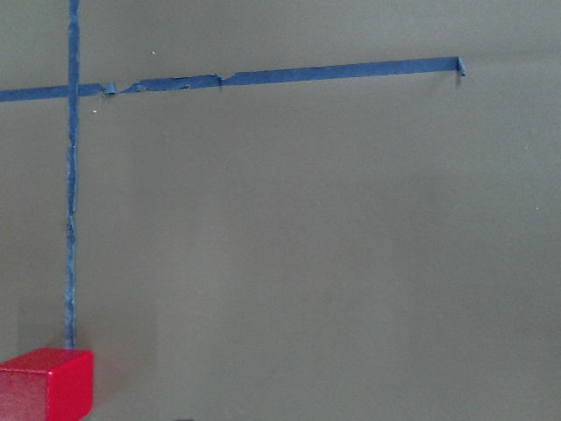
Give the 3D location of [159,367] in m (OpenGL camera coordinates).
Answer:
(-0.096, -0.125, -0.320)

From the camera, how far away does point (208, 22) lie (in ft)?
1.066

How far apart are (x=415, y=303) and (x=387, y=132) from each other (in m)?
0.127

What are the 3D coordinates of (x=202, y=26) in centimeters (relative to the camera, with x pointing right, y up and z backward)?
(-6.3, 14.7, -32.6)

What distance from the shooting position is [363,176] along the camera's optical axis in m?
0.303

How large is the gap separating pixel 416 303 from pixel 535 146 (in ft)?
0.457

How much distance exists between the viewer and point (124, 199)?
33.0 centimetres

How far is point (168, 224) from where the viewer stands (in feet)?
1.062

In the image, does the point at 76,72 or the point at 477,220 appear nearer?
the point at 477,220

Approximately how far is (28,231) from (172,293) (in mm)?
137

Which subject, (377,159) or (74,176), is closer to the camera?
(377,159)

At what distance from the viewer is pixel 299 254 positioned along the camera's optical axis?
0.308 metres

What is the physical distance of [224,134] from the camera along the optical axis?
320 mm

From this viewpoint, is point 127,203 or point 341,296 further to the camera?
point 127,203

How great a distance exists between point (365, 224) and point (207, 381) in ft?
0.561

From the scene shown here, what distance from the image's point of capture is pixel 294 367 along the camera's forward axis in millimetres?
305

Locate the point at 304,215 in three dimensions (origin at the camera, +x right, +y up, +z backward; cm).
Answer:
(1.8, -0.5, -30.9)

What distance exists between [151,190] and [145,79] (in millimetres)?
91

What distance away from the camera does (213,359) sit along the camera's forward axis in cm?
31.4

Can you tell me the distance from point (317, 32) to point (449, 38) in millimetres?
97

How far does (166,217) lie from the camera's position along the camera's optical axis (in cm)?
32.4
